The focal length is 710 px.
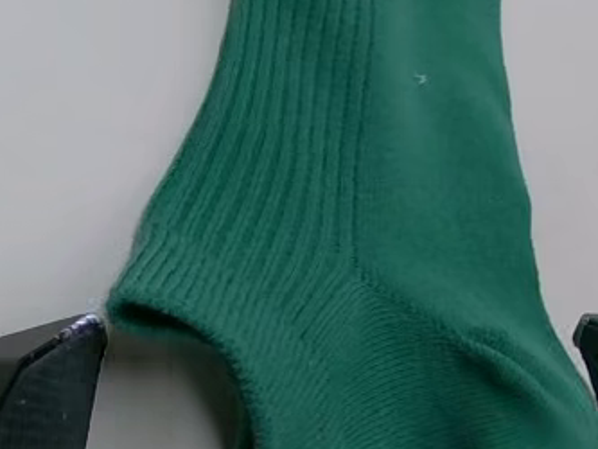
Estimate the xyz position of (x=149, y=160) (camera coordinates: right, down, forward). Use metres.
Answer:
(-0.027, -0.011, 0.126)

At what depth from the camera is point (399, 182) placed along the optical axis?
0.453 ft

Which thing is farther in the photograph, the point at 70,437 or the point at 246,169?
the point at 246,169

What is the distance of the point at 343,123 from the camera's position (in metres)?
0.14

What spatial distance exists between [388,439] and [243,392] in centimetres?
2.9

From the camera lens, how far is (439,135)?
152 millimetres

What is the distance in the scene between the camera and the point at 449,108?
157mm

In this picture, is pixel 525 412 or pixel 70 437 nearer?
pixel 70 437

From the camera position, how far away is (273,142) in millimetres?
125

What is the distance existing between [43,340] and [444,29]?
0.12 meters

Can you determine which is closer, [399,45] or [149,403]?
[149,403]

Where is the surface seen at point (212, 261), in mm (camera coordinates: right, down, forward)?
(-13, 6, 107)

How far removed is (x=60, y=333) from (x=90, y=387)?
1.4 centimetres

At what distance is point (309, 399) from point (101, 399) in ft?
0.10

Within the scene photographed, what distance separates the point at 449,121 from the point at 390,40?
22 mm

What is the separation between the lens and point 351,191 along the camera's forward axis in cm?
13.0

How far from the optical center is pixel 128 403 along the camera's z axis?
0.11 m

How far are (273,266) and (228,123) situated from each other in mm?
28

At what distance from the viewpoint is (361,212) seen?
130 millimetres

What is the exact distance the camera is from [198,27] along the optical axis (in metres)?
0.14

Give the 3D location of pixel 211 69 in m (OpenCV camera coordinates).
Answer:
(-0.018, -0.031, 0.142)
